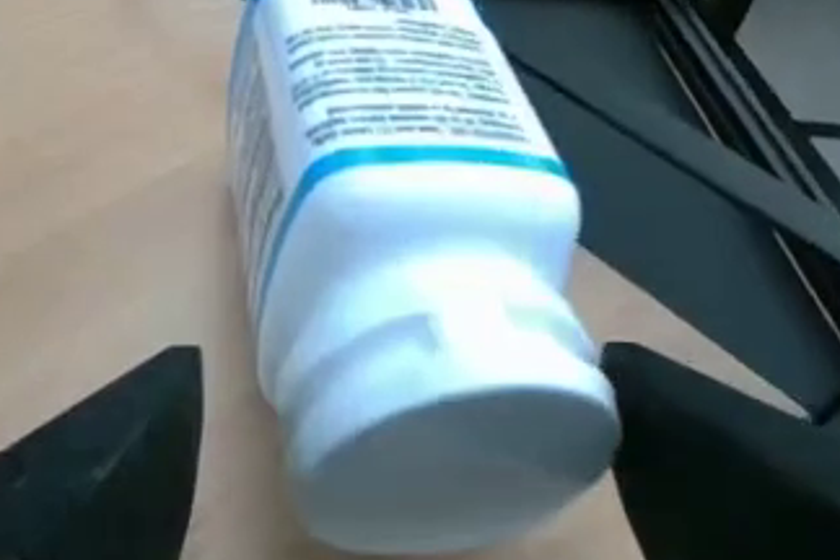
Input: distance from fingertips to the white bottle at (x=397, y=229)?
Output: 23 millimeters
